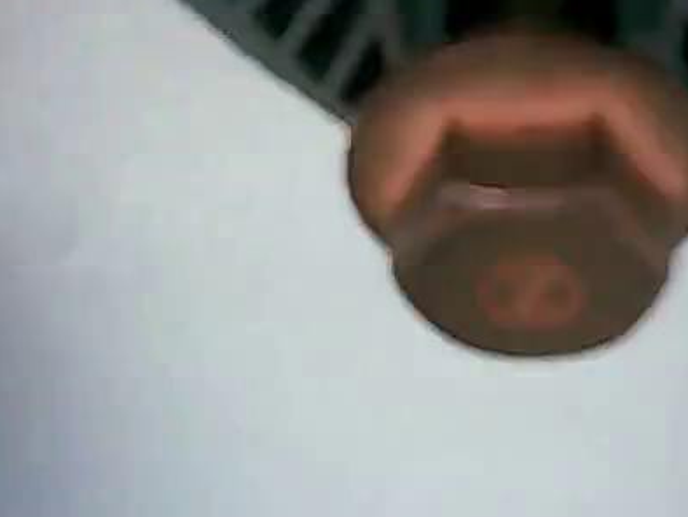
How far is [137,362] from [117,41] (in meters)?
0.12

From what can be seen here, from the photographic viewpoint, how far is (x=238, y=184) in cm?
28.8

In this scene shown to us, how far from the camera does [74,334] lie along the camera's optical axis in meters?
0.28

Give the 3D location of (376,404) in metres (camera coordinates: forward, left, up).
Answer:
(0.285, -0.012, -0.053)

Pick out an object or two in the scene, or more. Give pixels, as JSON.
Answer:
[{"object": "bolt", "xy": [528, 227]}]

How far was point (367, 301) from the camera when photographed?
28.7 cm

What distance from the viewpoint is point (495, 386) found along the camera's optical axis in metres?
0.29

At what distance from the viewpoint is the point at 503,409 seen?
0.29m

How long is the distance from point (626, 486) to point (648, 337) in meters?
0.05

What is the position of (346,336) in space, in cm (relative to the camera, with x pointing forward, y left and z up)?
(28.6, -0.1, -2.8)

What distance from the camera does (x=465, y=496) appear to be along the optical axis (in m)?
0.28

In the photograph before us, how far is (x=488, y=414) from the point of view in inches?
11.26

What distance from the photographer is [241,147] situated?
11.37 inches

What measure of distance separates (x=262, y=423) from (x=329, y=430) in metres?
0.02

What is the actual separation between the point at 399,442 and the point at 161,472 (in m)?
0.09
